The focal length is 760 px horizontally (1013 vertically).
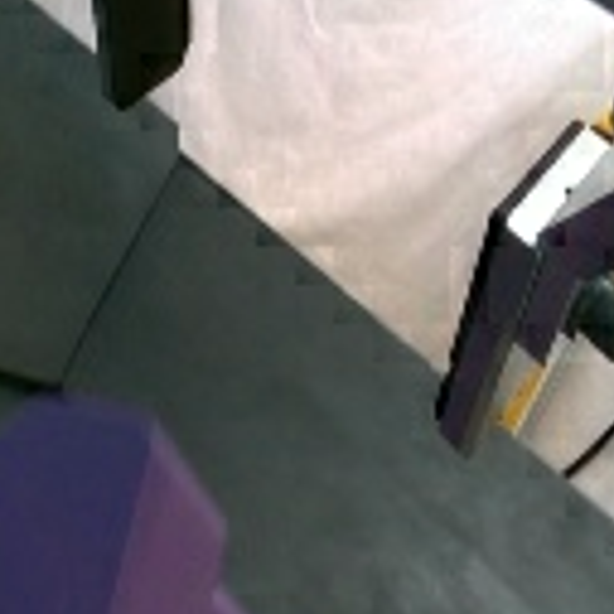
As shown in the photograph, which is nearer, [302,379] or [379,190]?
[302,379]

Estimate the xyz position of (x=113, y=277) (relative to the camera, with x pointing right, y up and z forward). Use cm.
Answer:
(-14.4, 1.6, 55.6)

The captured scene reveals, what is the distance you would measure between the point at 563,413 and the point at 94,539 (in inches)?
20.05

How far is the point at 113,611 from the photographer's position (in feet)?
0.394

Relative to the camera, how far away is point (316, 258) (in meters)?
0.658

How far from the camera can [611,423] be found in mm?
563

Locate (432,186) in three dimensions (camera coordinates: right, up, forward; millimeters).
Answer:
(101, 73, 635)

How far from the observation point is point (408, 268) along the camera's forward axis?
62.4 cm

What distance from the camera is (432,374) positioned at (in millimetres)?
518

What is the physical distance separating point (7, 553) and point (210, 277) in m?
0.435

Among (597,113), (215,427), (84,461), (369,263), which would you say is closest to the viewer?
(84,461)

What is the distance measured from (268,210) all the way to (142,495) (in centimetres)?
57.5

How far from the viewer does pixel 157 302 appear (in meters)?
0.542

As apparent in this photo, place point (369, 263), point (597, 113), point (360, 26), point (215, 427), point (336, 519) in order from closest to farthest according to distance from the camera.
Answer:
1. point (336, 519)
2. point (215, 427)
3. point (597, 113)
4. point (369, 263)
5. point (360, 26)

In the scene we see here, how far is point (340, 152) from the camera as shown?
2.240 ft

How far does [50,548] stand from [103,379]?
38.2 centimetres

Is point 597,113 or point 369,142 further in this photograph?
point 369,142

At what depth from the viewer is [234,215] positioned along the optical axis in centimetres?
60.0

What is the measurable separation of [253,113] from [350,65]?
97mm

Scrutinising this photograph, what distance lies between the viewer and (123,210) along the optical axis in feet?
1.893

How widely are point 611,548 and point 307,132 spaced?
1.261ft

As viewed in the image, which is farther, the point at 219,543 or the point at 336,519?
the point at 336,519

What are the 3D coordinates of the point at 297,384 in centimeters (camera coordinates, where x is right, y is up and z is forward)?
(-0.7, -3.9, 50.4)
